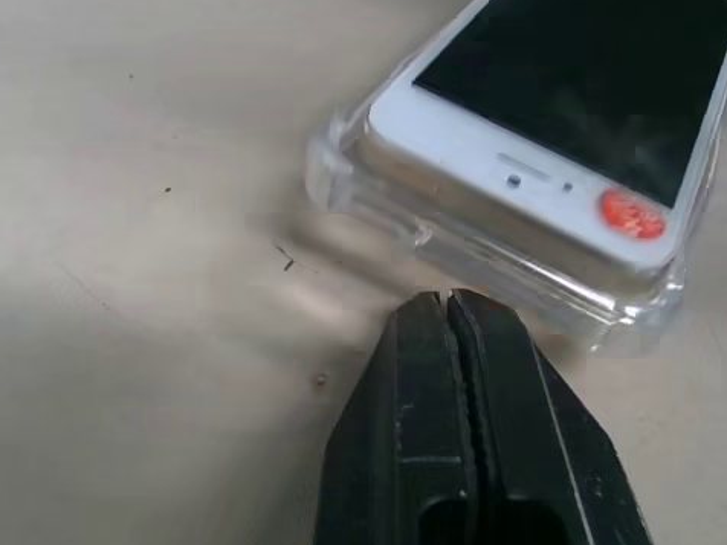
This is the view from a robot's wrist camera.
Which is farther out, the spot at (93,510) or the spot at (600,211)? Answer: The spot at (600,211)
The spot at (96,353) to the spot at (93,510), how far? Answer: 2.3 centimetres
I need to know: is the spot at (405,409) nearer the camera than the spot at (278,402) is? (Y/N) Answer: Y
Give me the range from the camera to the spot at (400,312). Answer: 9.5 centimetres
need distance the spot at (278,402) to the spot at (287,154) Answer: 5.0 centimetres
